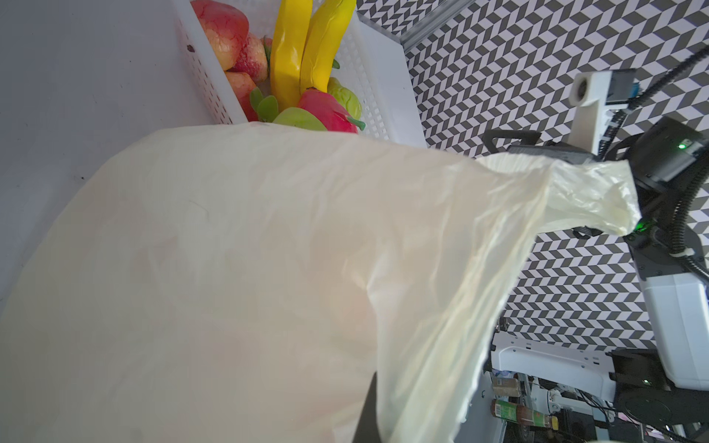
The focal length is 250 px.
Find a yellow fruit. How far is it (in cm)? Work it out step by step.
Position in the image: (331, 19)
Opposite edges: (307, 39), (337, 49)
Span in pixels = sqrt((337 - 307)**2 + (49 - 39)**2) = 32 px
Actual span ~ 4.0 cm
Depth = focal length * actual span / span in pixels = 250 * 4.0 / 32 = 31.2 cm
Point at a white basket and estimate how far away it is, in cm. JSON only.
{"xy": [353, 74], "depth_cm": 42.1}
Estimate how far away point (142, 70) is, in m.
0.26
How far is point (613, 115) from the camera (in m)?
0.27
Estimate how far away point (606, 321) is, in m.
0.66
